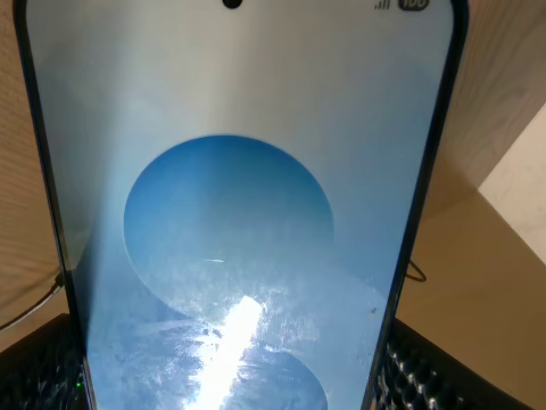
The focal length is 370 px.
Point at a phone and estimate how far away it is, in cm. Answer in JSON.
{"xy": [240, 115], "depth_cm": 6.9}
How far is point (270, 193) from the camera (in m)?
0.07
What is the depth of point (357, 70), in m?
0.06
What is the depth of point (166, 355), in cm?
9.3
